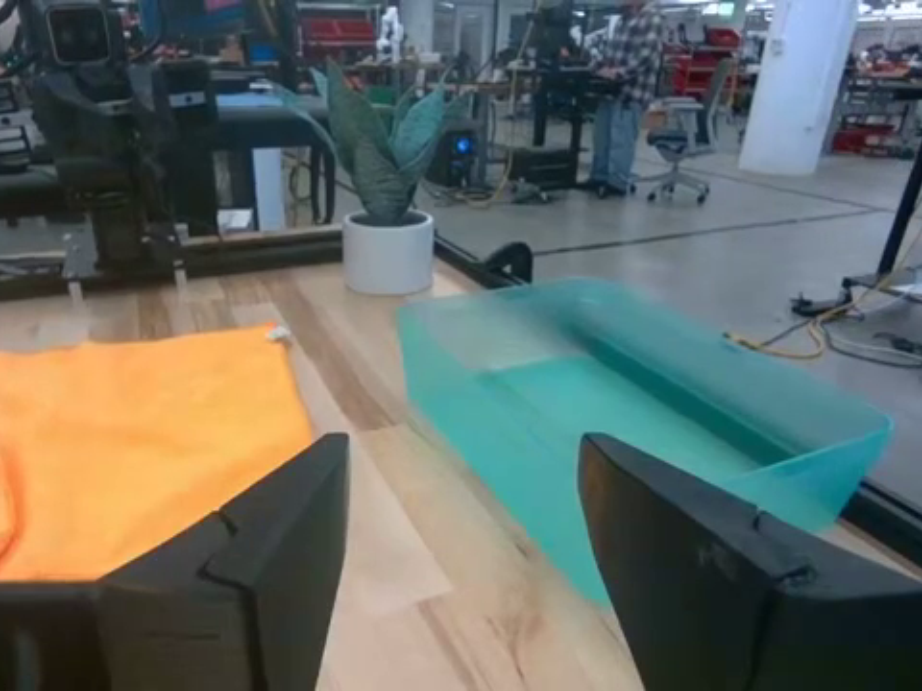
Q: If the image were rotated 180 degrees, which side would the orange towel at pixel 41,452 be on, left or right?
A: right
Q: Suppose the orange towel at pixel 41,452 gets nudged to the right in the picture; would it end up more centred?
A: yes
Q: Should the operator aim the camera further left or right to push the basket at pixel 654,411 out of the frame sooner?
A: left
